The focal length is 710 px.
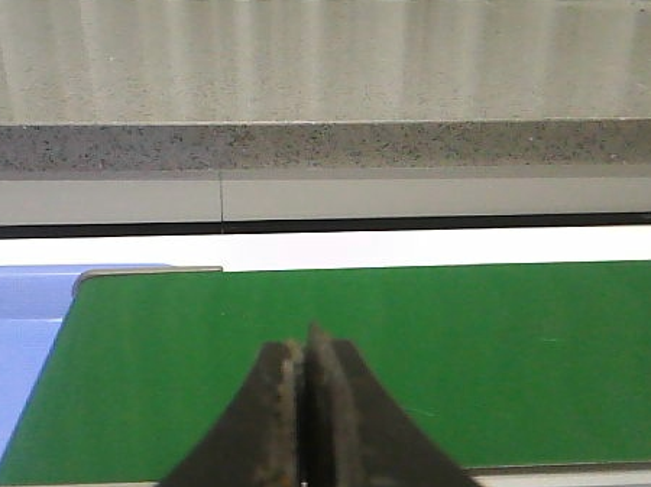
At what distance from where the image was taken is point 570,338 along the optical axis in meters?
0.335

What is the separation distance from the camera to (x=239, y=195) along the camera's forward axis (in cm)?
57.5

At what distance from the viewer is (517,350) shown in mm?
327

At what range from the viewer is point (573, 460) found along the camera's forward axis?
0.877 feet

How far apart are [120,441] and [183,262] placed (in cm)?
27.5

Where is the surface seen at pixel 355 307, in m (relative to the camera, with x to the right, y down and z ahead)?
(0.015, 0.032, 0.357)

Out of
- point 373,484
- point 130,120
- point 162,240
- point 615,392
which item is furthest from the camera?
point 162,240

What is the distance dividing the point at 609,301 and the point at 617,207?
0.275m

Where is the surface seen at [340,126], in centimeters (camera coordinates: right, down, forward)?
(1.2, -9.0, 54.1)

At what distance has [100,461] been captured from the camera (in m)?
0.263

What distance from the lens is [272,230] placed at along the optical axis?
593mm

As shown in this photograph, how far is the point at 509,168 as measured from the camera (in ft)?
1.868

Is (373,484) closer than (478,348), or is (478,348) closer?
(373,484)

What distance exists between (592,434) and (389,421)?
0.724ft

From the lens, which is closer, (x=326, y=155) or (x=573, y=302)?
(x=573, y=302)

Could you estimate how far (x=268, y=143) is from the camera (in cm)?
54.4

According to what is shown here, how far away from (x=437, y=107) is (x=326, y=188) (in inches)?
4.37

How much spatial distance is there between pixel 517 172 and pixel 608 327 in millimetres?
255

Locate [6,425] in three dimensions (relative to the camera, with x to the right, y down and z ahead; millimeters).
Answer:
(-167, 95, 371)

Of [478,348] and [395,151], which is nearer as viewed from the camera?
[478,348]

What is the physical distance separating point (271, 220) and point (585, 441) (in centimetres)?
35.6

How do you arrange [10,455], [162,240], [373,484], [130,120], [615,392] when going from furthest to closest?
1. [162,240]
2. [130,120]
3. [615,392]
4. [10,455]
5. [373,484]

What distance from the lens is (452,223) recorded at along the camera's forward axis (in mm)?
602
